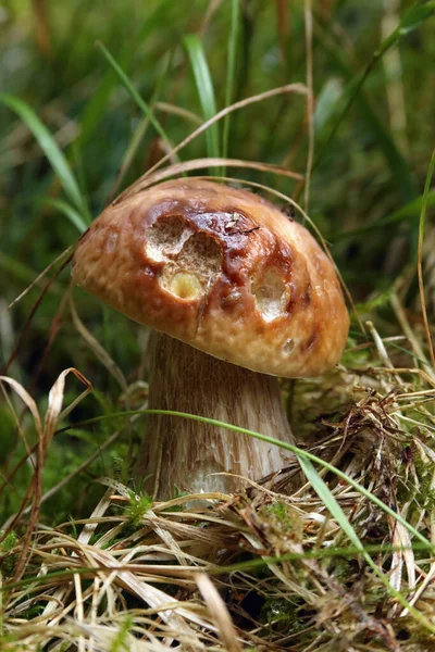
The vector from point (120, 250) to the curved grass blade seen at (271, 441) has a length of 75 millimeters.
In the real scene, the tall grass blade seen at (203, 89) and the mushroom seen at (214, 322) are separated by 127 millimeters, point to point.
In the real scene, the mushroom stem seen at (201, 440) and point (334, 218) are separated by 213 millimeters, point to point.
